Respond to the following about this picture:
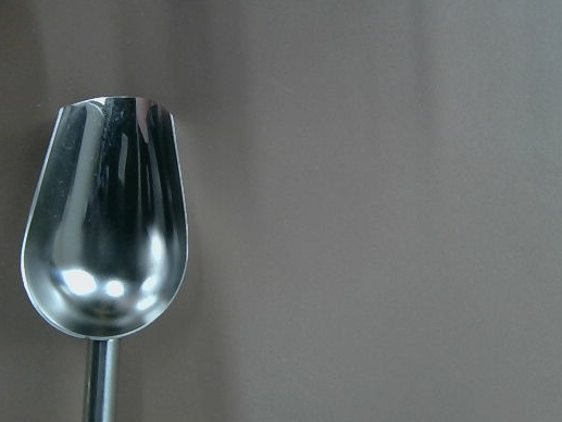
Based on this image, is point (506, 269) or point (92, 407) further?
point (506, 269)

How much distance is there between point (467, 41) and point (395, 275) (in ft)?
0.511

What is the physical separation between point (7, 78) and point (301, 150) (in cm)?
19.8

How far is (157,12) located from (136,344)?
219 millimetres

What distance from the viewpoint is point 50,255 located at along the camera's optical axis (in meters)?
0.297

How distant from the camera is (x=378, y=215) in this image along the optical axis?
0.328m

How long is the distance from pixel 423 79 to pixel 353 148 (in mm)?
61

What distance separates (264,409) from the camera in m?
0.341

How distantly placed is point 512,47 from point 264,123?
0.163m

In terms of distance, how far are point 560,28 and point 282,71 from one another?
0.579 feet

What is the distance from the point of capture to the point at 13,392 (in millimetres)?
344

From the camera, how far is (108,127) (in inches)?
12.25

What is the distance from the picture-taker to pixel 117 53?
323 millimetres

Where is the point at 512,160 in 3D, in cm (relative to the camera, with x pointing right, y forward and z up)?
(14.8, 32.2, 3.2)

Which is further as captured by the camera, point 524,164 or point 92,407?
point 524,164

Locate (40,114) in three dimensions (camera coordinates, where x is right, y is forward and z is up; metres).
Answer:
(-0.158, 0.328, 0.063)

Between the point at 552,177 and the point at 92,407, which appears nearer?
the point at 92,407

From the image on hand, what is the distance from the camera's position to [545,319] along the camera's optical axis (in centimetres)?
33.1

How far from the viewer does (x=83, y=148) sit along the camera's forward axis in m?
0.307

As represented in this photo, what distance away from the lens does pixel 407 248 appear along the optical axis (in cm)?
32.9

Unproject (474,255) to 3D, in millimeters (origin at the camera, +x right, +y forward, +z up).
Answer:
(126, 328, -29)
